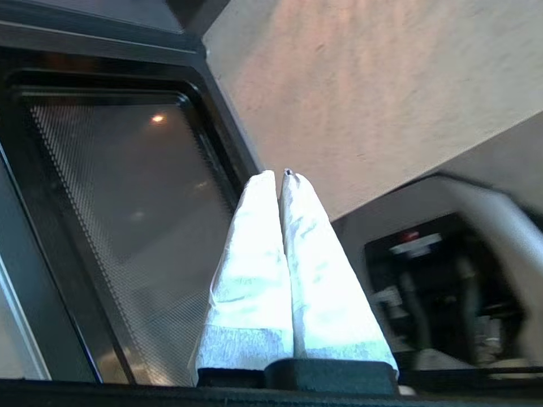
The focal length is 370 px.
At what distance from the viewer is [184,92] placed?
0.370 meters

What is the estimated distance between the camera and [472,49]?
29.3 cm

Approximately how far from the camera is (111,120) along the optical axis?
28.9 centimetres

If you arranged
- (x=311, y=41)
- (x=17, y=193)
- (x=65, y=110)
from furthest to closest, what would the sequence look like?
(x=311, y=41)
(x=65, y=110)
(x=17, y=193)

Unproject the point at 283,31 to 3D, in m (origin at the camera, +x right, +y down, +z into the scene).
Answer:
(0.011, -0.169, 0.360)

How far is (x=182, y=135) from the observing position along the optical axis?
0.358 m

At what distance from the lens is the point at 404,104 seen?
324 millimetres

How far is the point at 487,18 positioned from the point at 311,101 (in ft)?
0.491

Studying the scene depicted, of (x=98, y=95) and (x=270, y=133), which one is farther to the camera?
(x=270, y=133)

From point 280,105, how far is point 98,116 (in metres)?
0.180

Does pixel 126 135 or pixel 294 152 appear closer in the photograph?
pixel 126 135

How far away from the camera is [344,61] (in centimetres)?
33.9

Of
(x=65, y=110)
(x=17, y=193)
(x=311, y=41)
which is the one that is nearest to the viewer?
(x=17, y=193)

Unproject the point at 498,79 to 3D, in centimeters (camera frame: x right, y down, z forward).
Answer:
(17.1, -9.4, 29.0)

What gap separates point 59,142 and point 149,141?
0.085 meters

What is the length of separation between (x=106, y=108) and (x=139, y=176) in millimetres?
61

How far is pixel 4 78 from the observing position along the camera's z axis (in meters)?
0.211

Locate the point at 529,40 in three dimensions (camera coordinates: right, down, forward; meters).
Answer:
(0.184, -0.117, 0.276)

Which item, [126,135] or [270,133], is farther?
[270,133]

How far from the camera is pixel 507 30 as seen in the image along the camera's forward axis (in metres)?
0.281

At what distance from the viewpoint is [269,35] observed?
1.206 feet

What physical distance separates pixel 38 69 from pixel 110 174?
86mm

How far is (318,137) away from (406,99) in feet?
0.279
